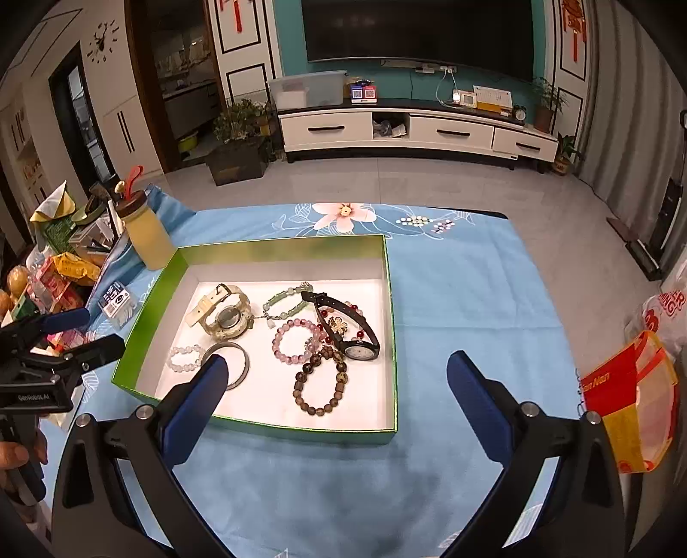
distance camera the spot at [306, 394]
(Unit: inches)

9.5 in

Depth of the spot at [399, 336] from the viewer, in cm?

28.1 cm

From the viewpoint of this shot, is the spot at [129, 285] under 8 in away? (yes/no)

no

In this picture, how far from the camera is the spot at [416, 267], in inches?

13.8 in

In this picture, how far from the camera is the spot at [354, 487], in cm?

17.7 cm

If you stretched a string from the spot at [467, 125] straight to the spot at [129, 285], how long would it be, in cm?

186.7 cm

